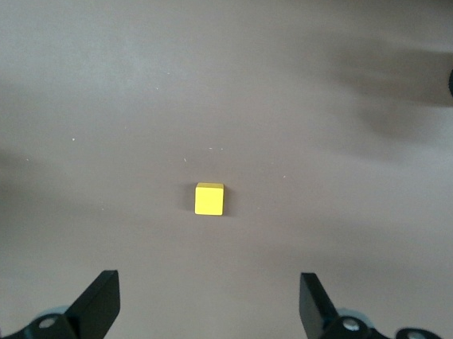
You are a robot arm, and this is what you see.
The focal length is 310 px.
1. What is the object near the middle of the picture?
It is a small yellow block.
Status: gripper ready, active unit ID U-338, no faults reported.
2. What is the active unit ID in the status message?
The active unit ID is U-338.
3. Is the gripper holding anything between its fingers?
No, it is empty.
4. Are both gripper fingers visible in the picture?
Yes, both are visible.
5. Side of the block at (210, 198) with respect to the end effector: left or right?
Left, judging by the image.
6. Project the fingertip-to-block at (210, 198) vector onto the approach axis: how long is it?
About 391 millimetres along the axis.
